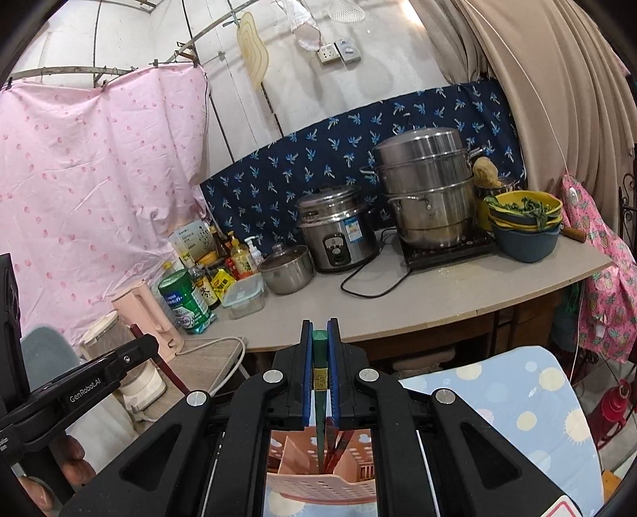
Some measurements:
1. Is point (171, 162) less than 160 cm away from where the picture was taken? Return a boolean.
True
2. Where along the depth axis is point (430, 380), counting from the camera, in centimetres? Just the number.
37.2
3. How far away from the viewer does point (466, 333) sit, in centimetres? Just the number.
58.7
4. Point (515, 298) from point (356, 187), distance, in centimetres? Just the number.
58.3
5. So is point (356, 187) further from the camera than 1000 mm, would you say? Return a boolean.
False
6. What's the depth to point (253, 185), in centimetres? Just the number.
103.9
